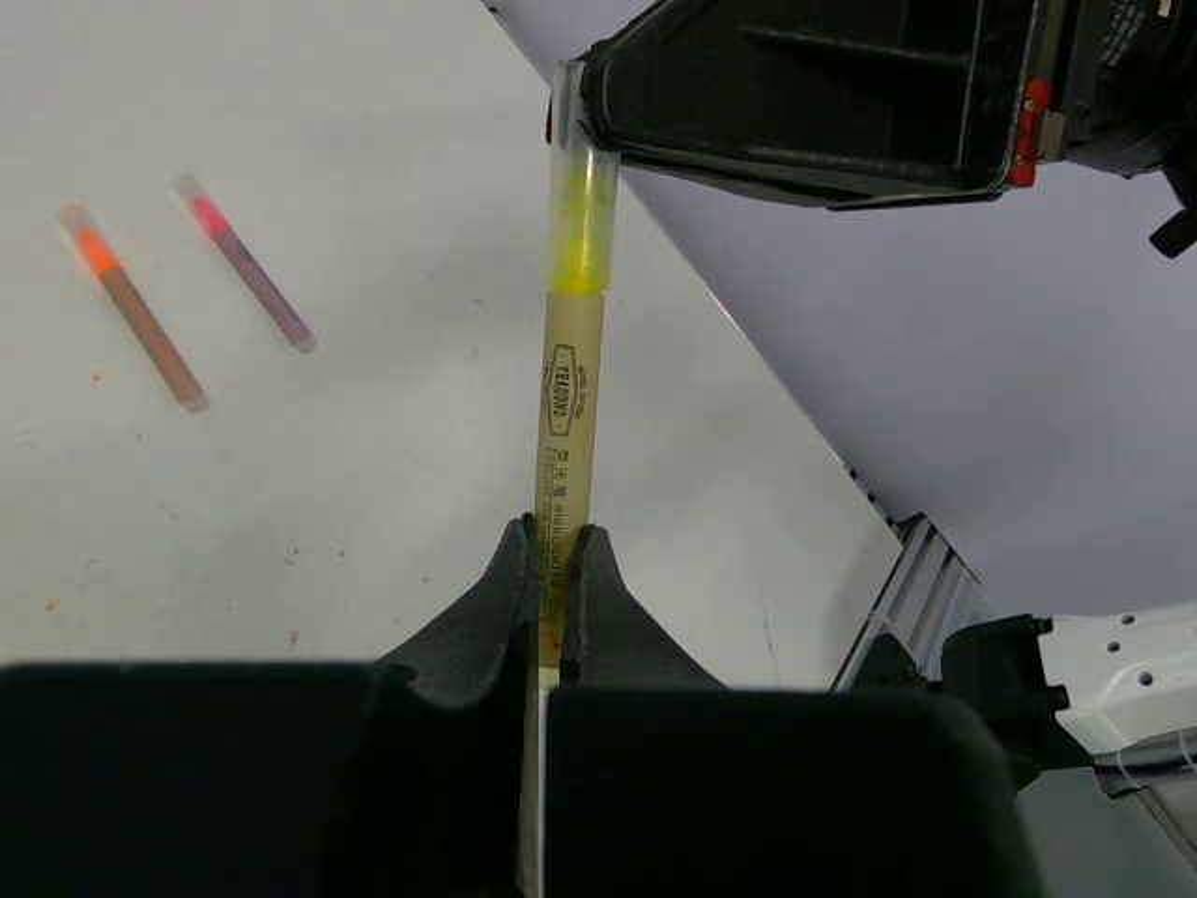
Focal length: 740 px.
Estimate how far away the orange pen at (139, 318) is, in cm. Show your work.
True size ≈ 12.7 cm
Opposite edges: (65, 206), (201, 410)
Size in the image = √((201 − 65)² + (410 − 206)²) = 245 px
Depth = focal length × true size / size in the image = 740 × 12.7 / 245 = 38.4 cm
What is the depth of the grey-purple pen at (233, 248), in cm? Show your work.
True size ≈ 12.6 cm
Opposite edges: (177, 176), (311, 349)
Size in the image = √((311 − 177)² + (349 − 176)²) = 219 px
Depth = focal length × true size / size in the image = 740 × 12.6 / 219 = 42.6 cm
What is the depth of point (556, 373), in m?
0.13
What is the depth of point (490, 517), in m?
0.43
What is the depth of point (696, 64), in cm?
12.9
